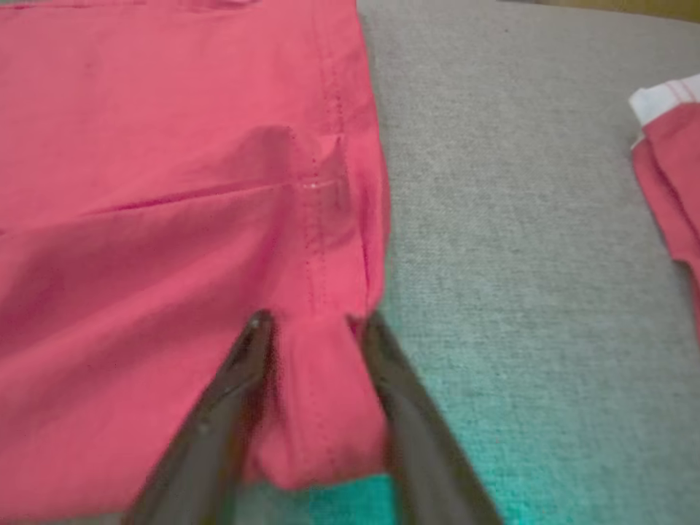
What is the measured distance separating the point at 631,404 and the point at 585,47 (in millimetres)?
183

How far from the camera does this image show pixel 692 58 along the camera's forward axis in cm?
21.4

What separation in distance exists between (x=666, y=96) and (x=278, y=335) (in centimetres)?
16.1

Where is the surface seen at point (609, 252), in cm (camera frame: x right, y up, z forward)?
(8.4, 0.3, 12.5)

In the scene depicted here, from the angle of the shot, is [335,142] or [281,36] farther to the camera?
[281,36]

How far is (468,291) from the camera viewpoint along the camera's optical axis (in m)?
0.111

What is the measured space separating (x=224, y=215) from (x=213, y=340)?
0.120 ft

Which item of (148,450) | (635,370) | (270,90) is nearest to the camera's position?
(148,450)

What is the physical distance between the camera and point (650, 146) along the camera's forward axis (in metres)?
0.144

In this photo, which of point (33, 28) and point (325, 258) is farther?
point (33, 28)

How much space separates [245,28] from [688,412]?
216 mm

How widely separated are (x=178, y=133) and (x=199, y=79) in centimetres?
3.3

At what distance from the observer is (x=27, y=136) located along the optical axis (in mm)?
120

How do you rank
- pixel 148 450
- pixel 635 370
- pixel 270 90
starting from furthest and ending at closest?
1. pixel 270 90
2. pixel 635 370
3. pixel 148 450

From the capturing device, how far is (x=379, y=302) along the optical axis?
0.107m

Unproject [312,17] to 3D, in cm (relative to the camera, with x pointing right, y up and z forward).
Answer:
(-1.6, 10.3, 15.7)

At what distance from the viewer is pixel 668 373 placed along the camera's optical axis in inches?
4.22

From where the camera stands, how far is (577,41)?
0.202m

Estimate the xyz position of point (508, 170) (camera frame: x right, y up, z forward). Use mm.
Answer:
(56, 33, 138)

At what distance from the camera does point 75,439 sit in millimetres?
81

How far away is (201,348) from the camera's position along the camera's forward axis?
0.317ft

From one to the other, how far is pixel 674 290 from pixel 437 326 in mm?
80

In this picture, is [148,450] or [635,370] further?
[635,370]
